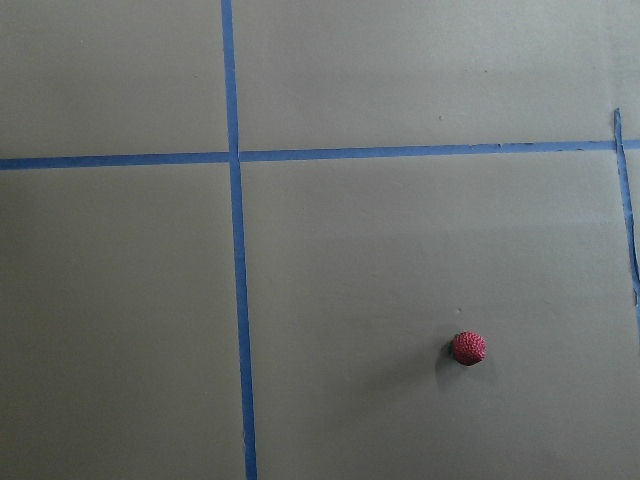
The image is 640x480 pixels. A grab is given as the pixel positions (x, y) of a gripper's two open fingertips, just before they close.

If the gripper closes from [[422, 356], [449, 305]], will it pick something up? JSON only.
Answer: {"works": false, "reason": "misses"}

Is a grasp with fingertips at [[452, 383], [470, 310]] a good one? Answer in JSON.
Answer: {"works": true}

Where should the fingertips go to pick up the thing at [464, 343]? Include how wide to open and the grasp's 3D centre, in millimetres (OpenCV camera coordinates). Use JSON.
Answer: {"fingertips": [[431, 347], [493, 349]], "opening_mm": 61, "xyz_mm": [133, 99, 436]}

